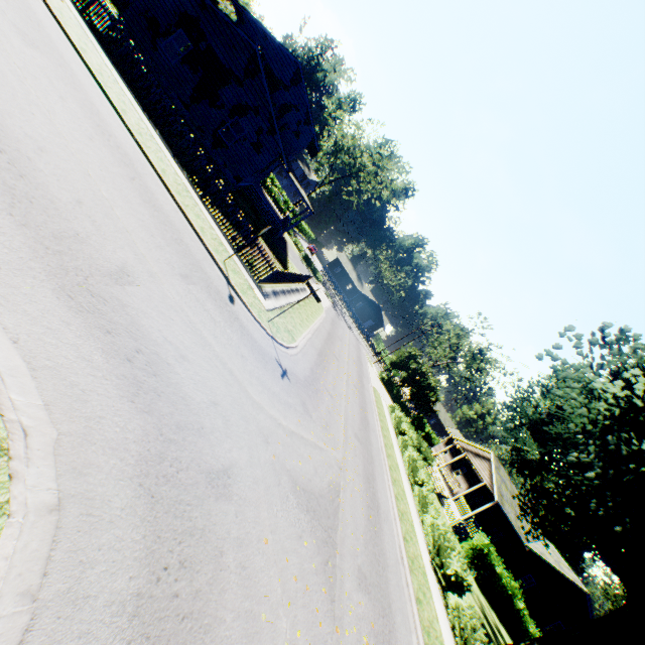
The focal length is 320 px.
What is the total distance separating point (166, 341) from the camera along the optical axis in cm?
683

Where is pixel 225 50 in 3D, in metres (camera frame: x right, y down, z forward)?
(-5.72, -15.99, 18.98)

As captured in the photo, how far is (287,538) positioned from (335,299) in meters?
50.0

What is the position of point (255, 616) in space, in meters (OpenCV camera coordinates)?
(-1.02, 4.48, 4.91)

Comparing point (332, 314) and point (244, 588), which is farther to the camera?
point (332, 314)

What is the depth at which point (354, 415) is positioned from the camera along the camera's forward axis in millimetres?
18656

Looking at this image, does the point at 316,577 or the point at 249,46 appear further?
the point at 249,46

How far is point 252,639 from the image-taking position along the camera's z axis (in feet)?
15.2

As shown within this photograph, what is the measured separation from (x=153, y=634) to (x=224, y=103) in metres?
24.0

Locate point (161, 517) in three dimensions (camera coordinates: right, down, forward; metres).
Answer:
(-2.22, 2.70, 4.46)

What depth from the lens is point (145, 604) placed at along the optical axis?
12.1 ft

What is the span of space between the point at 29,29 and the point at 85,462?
12.8m

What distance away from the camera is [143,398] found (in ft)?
17.6

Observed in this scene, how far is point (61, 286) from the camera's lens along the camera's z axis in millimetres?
5199

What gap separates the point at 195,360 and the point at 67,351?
287cm

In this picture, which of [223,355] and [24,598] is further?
[223,355]

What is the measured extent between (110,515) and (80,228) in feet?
17.7

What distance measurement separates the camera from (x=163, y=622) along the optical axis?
3.75 m

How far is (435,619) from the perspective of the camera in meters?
11.5

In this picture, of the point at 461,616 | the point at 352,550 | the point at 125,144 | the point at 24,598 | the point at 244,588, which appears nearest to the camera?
the point at 24,598

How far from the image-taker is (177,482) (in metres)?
5.03

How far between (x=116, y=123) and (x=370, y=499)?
16825 millimetres

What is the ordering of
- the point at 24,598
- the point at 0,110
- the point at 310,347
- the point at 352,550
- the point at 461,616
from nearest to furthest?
the point at 24,598, the point at 0,110, the point at 352,550, the point at 461,616, the point at 310,347
